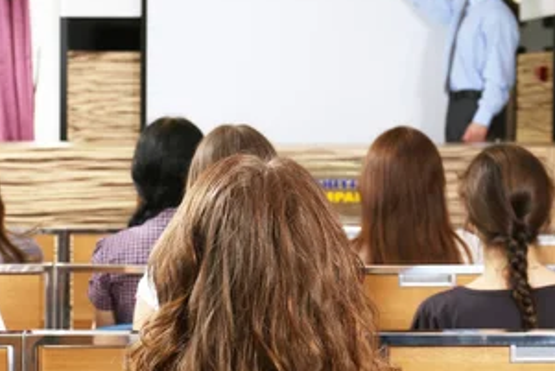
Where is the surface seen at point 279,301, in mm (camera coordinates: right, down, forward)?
(2, 118, 1329)

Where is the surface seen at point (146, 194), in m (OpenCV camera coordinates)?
(-0.37, 0.03, 3.69)

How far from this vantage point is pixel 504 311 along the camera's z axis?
2.81 m

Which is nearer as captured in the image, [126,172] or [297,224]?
[297,224]

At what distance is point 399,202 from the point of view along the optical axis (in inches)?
136

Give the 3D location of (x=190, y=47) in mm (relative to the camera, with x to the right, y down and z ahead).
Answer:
(-507, -810, 7623)

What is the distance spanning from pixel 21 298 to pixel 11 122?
7.79 metres

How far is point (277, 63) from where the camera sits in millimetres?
7669

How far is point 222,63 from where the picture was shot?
25.1 ft

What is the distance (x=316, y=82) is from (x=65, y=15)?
5.27 feet

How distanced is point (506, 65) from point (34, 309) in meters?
4.60

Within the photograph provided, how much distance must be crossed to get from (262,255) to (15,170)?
4656 millimetres

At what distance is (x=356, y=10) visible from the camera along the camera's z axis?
25.3ft

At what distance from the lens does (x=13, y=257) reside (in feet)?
11.6

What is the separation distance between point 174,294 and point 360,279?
0.21 metres

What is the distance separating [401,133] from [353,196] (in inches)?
97.5

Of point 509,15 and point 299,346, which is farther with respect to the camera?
point 509,15

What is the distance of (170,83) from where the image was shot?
7.61m

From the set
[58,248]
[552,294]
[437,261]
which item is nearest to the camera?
[552,294]

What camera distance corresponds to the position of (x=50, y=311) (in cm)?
325

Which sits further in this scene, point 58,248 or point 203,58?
point 203,58

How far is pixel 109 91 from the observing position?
7.93 m

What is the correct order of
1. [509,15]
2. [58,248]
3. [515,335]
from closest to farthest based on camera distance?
[515,335]
[58,248]
[509,15]
